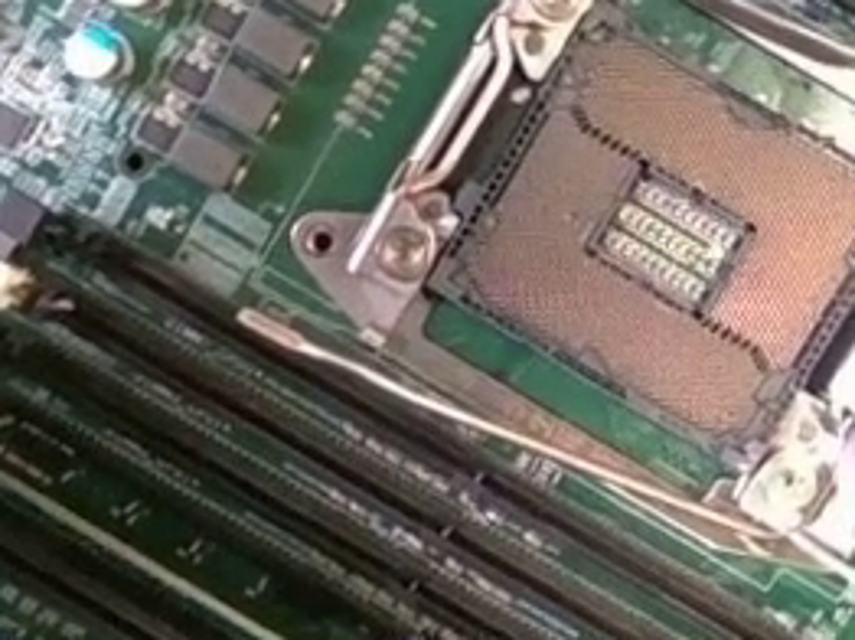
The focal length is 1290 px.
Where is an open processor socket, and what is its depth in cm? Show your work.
Location: (673, 220)
Opposite edges: (599, 383), (772, 10)
Apparent size = √((772 - 599)² + (383 - 10)²) = 411 px
Actual size ≈ 6.3 cm
Distance = focal length · actual size / apparent size = 1290 · 6.3 / 411 = 19.8 cm
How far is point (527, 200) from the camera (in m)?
0.201
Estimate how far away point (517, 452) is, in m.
0.205
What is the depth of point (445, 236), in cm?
20.2
